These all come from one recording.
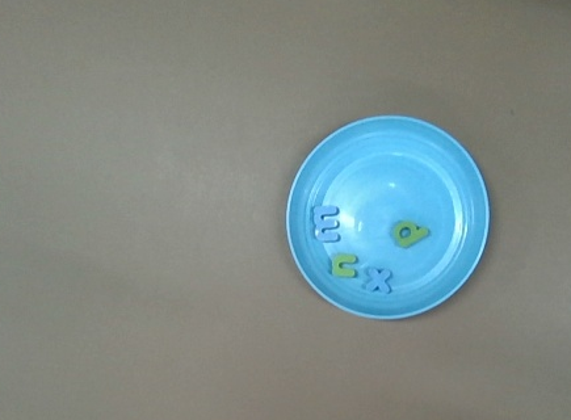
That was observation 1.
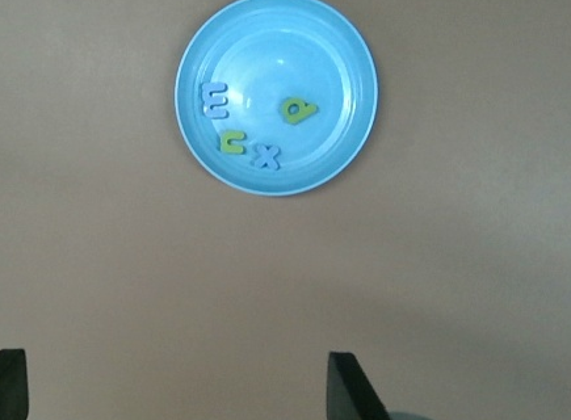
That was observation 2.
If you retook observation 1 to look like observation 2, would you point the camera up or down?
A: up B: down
B: down
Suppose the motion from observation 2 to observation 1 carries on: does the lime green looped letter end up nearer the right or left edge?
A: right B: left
A: right
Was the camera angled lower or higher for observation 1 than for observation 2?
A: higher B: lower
A: higher
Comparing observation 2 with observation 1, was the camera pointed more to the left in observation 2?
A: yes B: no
B: no
